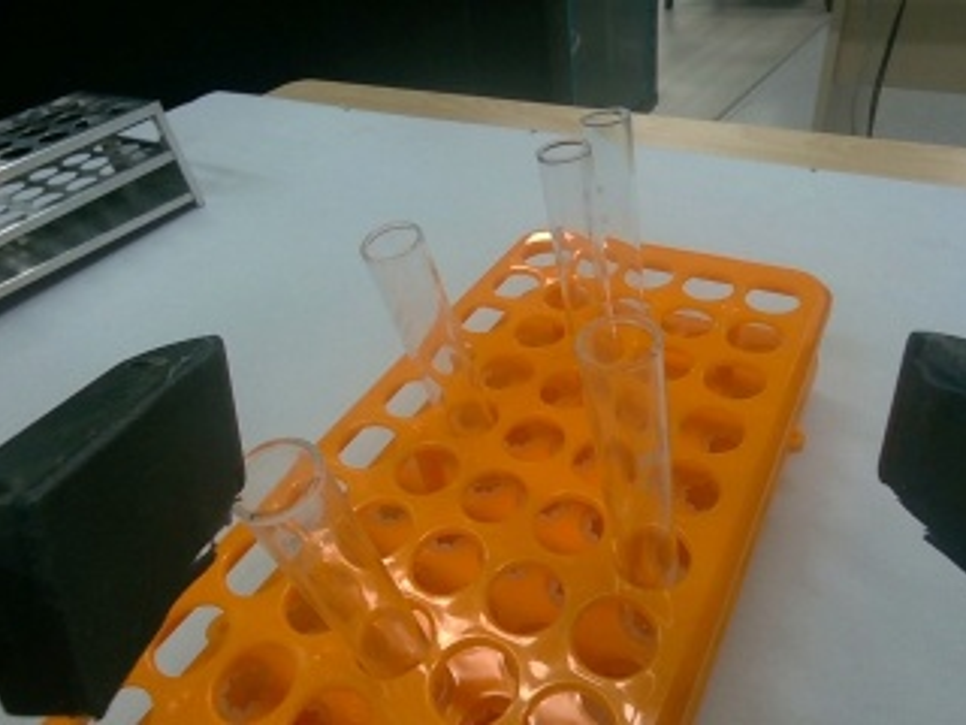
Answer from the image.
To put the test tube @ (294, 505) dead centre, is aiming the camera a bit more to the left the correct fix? yes
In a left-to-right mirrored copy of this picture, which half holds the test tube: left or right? right
